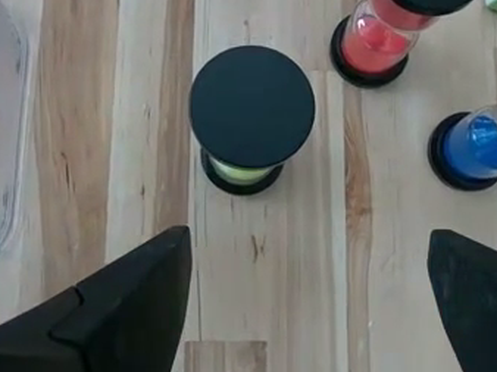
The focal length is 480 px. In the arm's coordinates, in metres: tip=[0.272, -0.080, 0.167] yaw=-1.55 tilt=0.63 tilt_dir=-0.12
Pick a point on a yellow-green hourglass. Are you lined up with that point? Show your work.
Yellow-green hourglass: pixel (252, 115)
Going straight down, the gripper lands at: (257, 287)
Gap right in the picture ≈ -0.011 m
Gap up in the picture ≈ 0.056 m
Picture right, in the arm's axes = (cos(yaw), sin(yaw)) = (cos(-1.55), sin(-1.55)) = (0.021, -1.000)
Picture up, in the arm's axes = (-sin(yaw), cos(yaw)) = (1.000, 0.021)
Move = gap right × picture right + gap up × picture up = -0.011 × (0.021, -1.000) + 0.056 × (1.000, 0.021) = (0.056, 0.012) m
Target = tip + move = (0.272, -0.080) + (0.056, 0.012) = (0.328, -0.068) m
Length of the move = √(0.056² + 0.012²) = 0.057 m
Lined up (within 0.02 m)? 0.057 ≥ 0.02, so no
